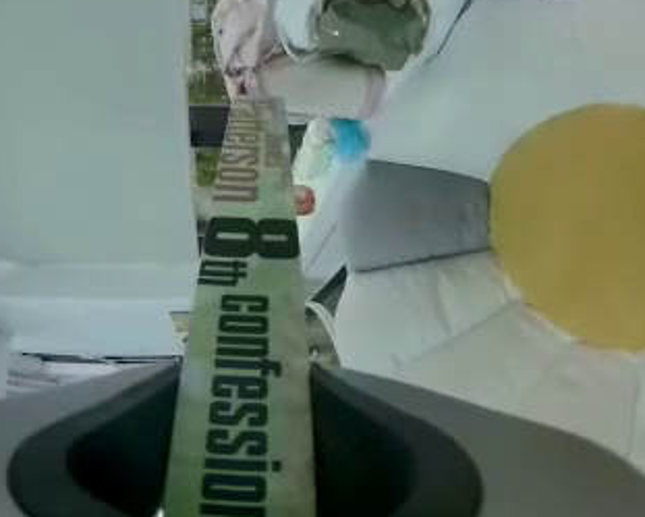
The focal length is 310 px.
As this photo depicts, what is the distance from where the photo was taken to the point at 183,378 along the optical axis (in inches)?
3.76

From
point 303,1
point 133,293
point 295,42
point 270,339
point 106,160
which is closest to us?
point 270,339

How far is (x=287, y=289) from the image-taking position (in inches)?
4.53

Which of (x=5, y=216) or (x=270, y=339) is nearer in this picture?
(x=270, y=339)

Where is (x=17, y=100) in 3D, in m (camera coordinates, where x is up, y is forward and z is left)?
(0.395, 0.505, 0.778)

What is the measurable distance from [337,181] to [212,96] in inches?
20.95

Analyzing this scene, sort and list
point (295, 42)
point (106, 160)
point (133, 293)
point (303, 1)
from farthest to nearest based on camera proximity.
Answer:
point (133, 293), point (106, 160), point (295, 42), point (303, 1)

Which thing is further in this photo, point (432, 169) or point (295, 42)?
point (432, 169)

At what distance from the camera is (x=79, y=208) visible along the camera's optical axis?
0.98m

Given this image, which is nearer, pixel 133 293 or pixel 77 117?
pixel 77 117

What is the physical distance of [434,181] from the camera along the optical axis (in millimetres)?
619

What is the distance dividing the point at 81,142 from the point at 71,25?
38.1 centimetres

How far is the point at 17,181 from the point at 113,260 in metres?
0.74

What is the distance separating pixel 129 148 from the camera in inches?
30.88

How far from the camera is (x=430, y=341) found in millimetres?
598

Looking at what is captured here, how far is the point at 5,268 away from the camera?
1.25 meters

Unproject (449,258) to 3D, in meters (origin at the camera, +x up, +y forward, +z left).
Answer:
(-0.003, 0.640, -0.257)

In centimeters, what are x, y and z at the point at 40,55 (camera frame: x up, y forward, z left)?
(45.4, 43.4, 62.5)

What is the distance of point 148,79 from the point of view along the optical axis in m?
0.60

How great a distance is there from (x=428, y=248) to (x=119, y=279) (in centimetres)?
158.0

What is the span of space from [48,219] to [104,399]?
143.0 centimetres

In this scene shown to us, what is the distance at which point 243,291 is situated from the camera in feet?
0.36

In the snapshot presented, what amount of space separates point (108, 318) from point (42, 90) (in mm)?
1629
